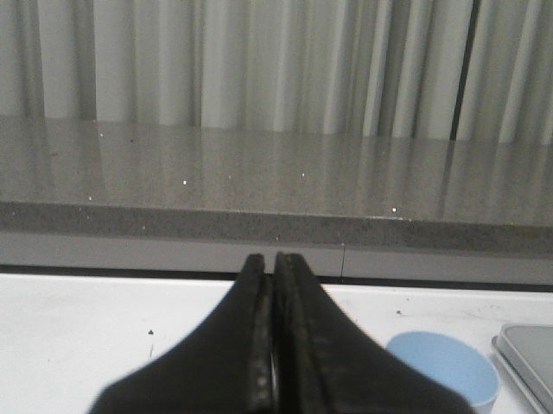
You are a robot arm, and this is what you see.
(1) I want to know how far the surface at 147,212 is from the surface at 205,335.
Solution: I'd say 470 mm.
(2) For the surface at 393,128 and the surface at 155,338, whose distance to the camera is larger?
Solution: The surface at 393,128 sits farther back.
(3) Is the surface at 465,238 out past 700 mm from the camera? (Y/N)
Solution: N
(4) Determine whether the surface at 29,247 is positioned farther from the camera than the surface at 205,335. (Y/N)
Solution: Y
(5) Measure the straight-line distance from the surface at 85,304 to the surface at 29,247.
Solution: It comes to 125 mm.
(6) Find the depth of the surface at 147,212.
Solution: The camera is 524 mm from the surface at 147,212.
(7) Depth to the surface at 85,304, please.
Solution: Roughly 482 mm from the viewpoint.
